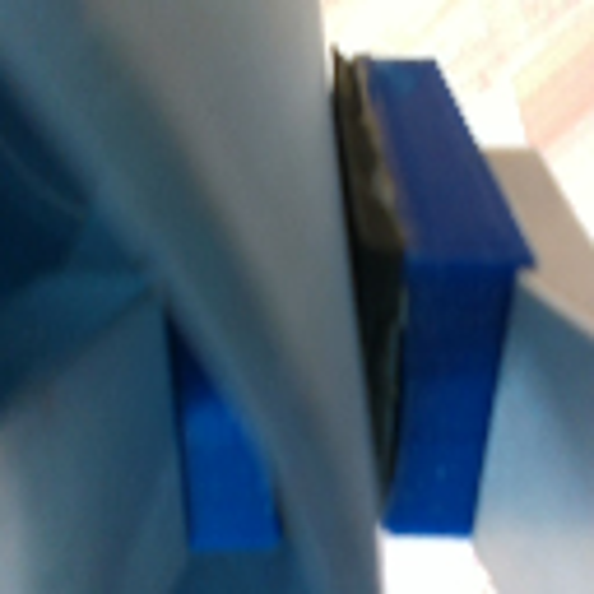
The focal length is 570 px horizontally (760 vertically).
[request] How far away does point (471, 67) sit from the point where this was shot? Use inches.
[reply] about 10.2 in
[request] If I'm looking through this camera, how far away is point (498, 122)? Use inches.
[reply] about 10.6 in
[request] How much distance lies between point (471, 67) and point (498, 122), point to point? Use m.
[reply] about 0.026 m
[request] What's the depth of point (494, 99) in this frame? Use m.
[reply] about 0.266 m
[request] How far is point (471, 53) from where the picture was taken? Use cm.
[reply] about 25.7 cm
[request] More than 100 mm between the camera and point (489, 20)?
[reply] yep
